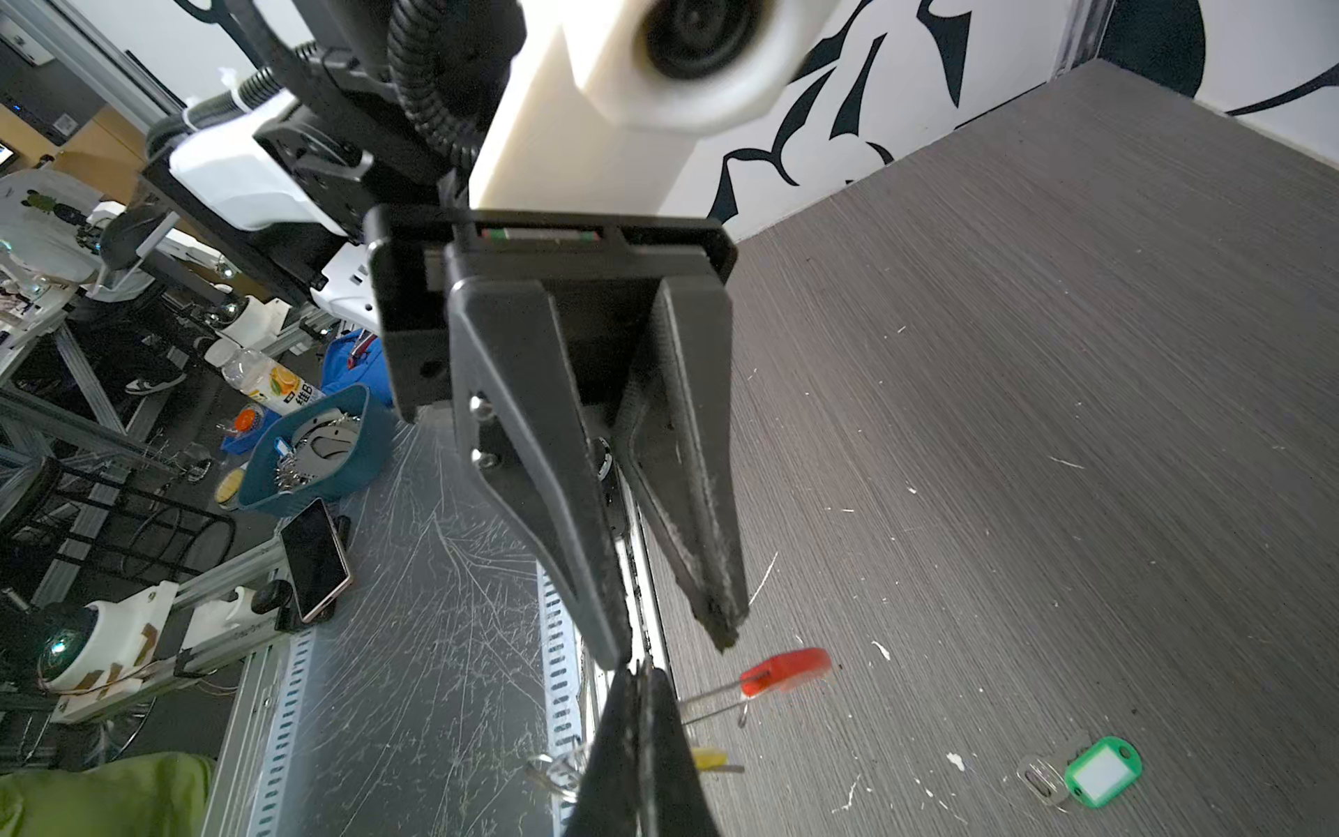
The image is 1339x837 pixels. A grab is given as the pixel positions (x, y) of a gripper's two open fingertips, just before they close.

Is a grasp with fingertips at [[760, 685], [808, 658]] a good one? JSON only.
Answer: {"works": false, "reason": "too_narrow"}

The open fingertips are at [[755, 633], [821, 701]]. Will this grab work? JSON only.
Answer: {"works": true}

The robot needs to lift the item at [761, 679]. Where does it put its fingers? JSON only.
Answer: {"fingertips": [[778, 641], [798, 698]]}

